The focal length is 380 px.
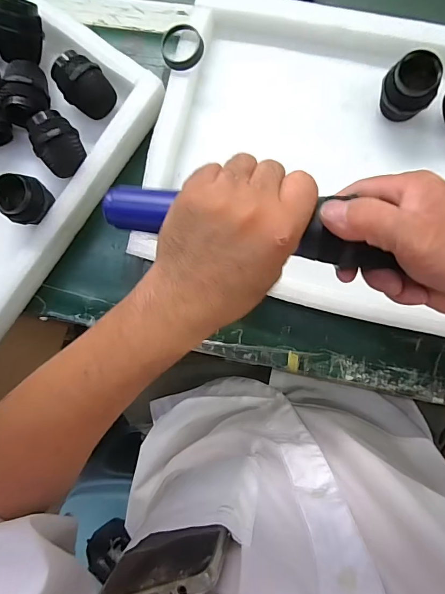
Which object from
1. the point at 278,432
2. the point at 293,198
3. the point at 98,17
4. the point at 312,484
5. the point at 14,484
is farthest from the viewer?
the point at 98,17

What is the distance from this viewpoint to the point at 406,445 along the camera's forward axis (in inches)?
16.50

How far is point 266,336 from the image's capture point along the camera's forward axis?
0.414 m

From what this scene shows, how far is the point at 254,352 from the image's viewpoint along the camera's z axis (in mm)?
413

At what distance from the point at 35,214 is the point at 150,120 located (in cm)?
15.7

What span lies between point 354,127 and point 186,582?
41.4 centimetres

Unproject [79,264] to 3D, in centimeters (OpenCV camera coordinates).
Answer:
(-16.8, -3.8, 44.5)

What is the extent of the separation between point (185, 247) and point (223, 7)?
1.033 feet

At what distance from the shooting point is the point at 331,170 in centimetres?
40.2

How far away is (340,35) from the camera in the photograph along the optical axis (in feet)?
1.243

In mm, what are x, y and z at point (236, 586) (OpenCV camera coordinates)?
(8, 170, 226)

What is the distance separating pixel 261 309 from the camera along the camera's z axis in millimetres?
415

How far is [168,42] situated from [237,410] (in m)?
0.419

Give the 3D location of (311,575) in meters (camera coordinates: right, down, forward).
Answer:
(0.054, 0.167, 0.231)

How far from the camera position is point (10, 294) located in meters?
0.401

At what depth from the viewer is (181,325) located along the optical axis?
0.243 metres

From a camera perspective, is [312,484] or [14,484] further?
[312,484]

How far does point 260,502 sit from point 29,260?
1.059 feet

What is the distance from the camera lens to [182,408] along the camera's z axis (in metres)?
0.507

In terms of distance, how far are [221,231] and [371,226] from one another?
8.6cm

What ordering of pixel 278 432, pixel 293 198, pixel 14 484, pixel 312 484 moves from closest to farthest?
pixel 293 198, pixel 14 484, pixel 312 484, pixel 278 432

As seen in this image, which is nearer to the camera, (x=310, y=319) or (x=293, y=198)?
(x=293, y=198)

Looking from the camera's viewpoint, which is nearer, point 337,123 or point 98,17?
point 337,123
